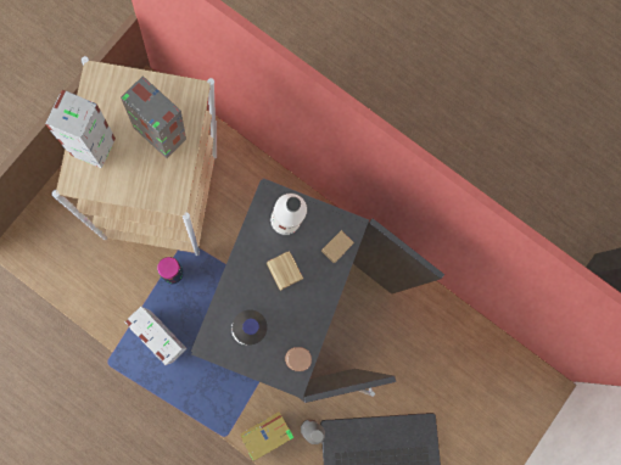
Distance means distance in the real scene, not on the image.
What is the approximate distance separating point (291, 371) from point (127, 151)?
58.7 centimetres

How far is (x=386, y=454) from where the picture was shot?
1807 mm

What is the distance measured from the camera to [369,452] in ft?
5.911

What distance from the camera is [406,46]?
2.811 m

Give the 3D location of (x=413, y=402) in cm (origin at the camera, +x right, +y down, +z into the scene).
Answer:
(29.1, 48.5, 185.5)

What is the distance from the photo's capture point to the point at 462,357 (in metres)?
1.896

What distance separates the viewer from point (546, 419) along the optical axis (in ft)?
6.222

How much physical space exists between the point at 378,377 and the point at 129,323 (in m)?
0.630

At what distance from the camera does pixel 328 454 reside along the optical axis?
1786mm

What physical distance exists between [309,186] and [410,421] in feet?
2.406

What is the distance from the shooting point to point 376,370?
1.857 meters

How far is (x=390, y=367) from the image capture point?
1.864 meters

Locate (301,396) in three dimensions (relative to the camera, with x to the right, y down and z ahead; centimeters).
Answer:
(-2.0, 35.4, 138.4)

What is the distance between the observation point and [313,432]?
1.661 m

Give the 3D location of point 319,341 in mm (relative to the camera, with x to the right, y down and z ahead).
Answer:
(19, 239, 1410)
